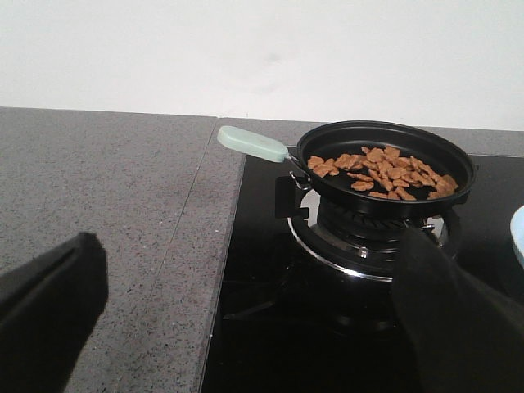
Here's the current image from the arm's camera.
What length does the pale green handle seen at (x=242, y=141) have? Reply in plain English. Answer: Looks like 66 millimetres.
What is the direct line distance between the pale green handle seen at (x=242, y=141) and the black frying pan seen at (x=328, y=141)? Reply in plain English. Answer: It's about 138 millimetres.
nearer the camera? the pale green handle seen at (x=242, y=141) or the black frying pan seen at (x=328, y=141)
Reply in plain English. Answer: The pale green handle is closer.
